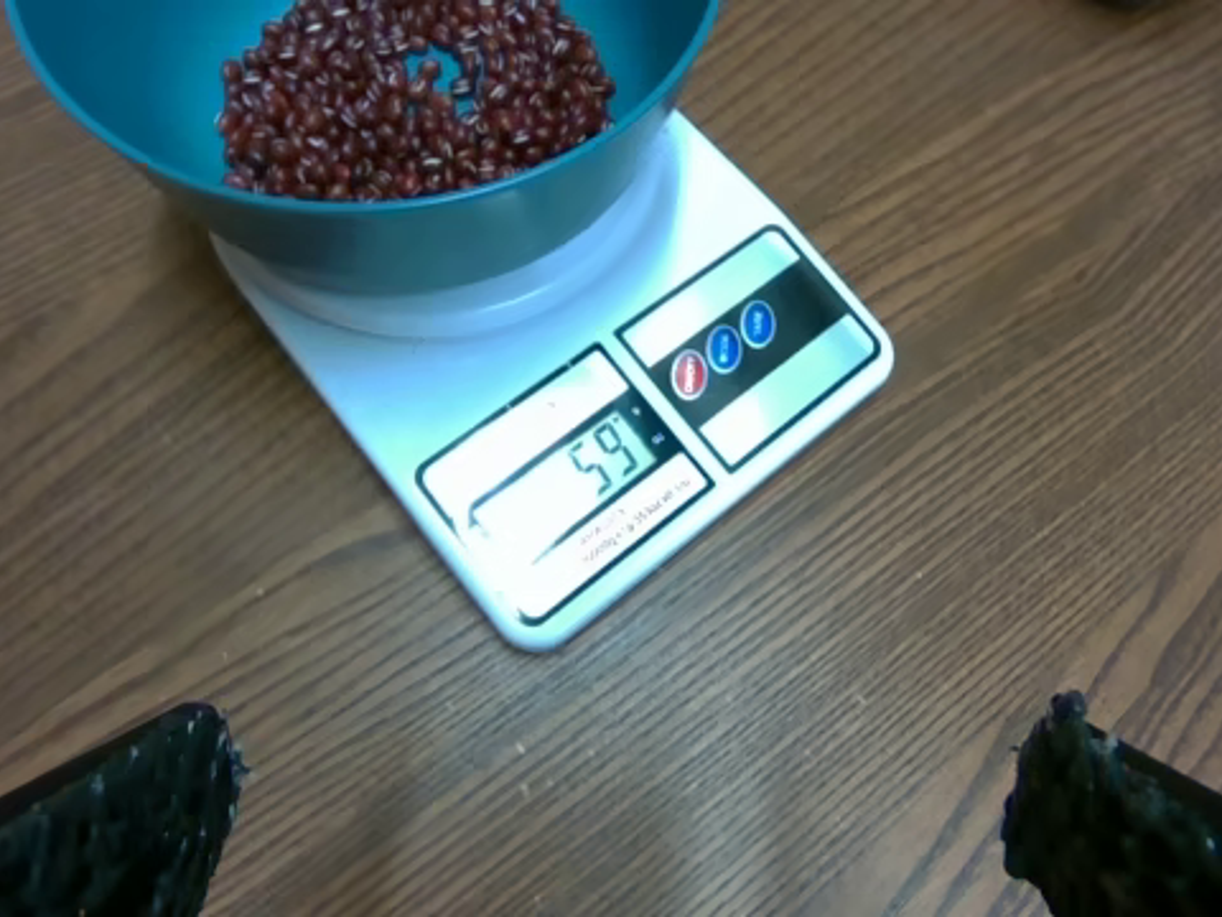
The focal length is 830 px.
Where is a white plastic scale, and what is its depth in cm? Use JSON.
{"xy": [571, 429], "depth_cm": 24.0}
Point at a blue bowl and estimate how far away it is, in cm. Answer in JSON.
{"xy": [123, 54], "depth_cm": 21.0}
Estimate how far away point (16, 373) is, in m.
0.256
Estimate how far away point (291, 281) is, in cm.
22.5
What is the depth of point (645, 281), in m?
0.256
